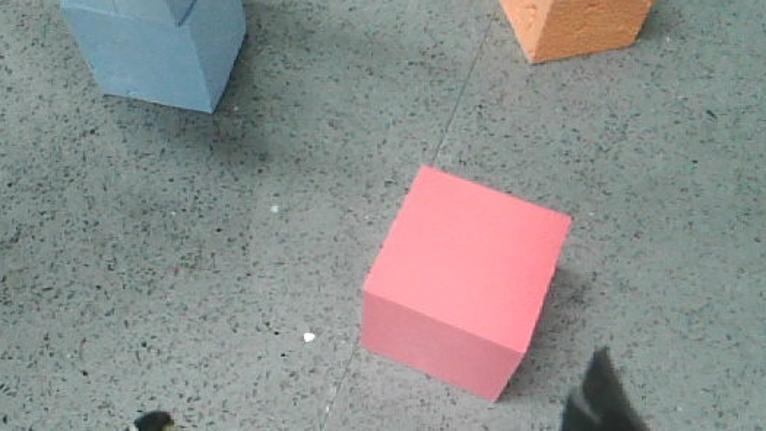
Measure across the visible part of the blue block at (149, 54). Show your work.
Actual span ≈ 7.9 cm
Edge pixels: (93, 68), (245, 31)
Apparent span = sqrt((245 - 93)^2 + (68 - 31)^2) = 156 px
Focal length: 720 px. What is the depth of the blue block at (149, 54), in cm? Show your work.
Depth = focal length * actual span / apparent span = 720 * 7.9 / 156 = 36.5 cm
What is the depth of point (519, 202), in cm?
27.6
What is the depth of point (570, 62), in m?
0.389
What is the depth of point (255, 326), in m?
0.315
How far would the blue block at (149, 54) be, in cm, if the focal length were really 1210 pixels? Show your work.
Depth = focal length * actual span / apparent span = 1210 * 7.9 / 156 = 61.3 cm
